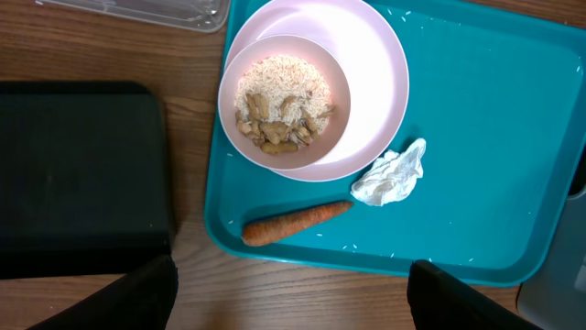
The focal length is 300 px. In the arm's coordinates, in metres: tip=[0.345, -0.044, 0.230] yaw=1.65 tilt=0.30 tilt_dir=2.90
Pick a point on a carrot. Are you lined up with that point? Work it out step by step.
Carrot: at (295, 223)
Spot straight below the gripper: (273, 166)
Offset right in the picture ≈ 0.024 m
Offset up in the picture ≈ -0.067 m
Picture right, in the arm's axes = (cos(yaw), sin(yaw)) = (cos(1.65), sin(1.65)) = (-0.079, 0.997)
Picture up, in the arm's axes = (-sin(yaw), cos(yaw)) = (-0.997, -0.079)
Move = offset right × picture right + offset up × picture up = 0.024 × (-0.079, 0.997) + (-0.067) × (-0.997, -0.079) = (0.065, 0.029) m
New position = tip + move = (0.345, -0.044) + (0.065, 0.029) = (0.410, -0.015) m
Length of the move = √(0.065² + 0.029²) = 0.071 m
Lined up (within 0.02 m)? 0.071 ≥ 0.02, so no
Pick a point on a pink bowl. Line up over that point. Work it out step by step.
Pink bowl: at (336, 103)
Spot straight below the gripper: (273, 166)
Offset right in the picture ≈ 0.061 m
Offset up in the picture ≈ 0.059 m
Picture right, in the arm's axes = (cos(yaw), sin(yaw)) = (cos(1.65), sin(1.65)) = (-0.079, 0.997)
Picture up, in the arm's axes = (-sin(yaw), cos(yaw)) = (-0.997, -0.079)
Move = offset right × picture right + offset up × picture up = 0.061 × (-0.079, 0.997) + 0.059 × (-0.997, -0.079) = (-0.064, 0.056) m
New position = tip + move = (0.345, -0.044) + (-0.064, 0.056) = (0.281, 0.012) m
Length of the move = √((-0.064)² + 0.056²) = 0.085 m
Lined up before moving (within 0.02 m)? 0.085 ≥ 0.02, so no
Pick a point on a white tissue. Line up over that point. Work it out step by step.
White tissue: at (389, 176)
Spot straight below the gripper: (273, 166)
Offset right in the picture ≈ 0.126 m
Offset up in the picture ≈ -0.017 m
Picture right, in the arm's axes = (cos(yaw), sin(yaw)) = (cos(1.65), sin(1.65)) = (-0.079, 0.997)
Picture up, in the arm's axes = (-sin(yaw), cos(yaw)) = (-0.997, -0.079)
Move = offset right × picture right + offset up × picture up = 0.126 × (-0.079, 0.997) + (-0.017) × (-0.997, -0.079) = (0.007, 0.127) m
New position = tip + move = (0.345, -0.044) + (0.007, 0.127) = (0.352, 0.083) m
Length of the move = √(0.007² + 0.127²) = 0.127 m
Lined up before moving (within 0.02 m)? 0.127 ≥ 0.02, so no
